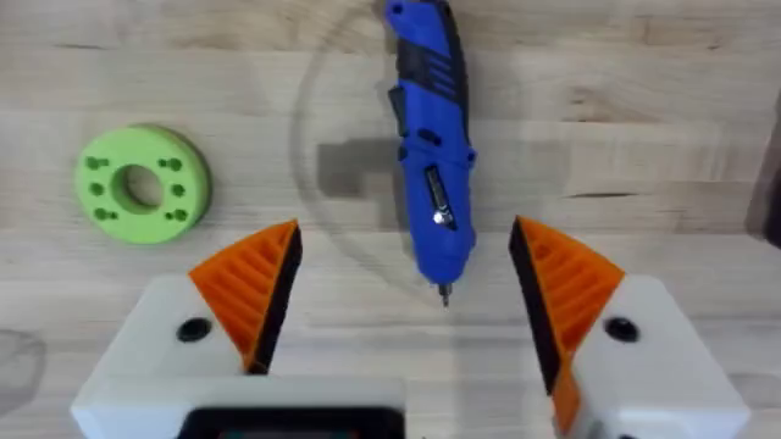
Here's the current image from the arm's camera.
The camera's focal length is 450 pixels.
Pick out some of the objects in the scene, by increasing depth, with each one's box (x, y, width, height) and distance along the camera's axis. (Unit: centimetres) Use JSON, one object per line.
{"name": "blue electric screwdriver", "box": [386, 0, 90, 307], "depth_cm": 29.8}
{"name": "black object", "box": [417, 128, 25, 18], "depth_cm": 30.4}
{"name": "black object", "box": [388, 85, 21, 53], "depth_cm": 30.6}
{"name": "black object", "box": [425, 165, 33, 65], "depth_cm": 31.5}
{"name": "green plastic ring", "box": [76, 126, 134, 118], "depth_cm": 32.2}

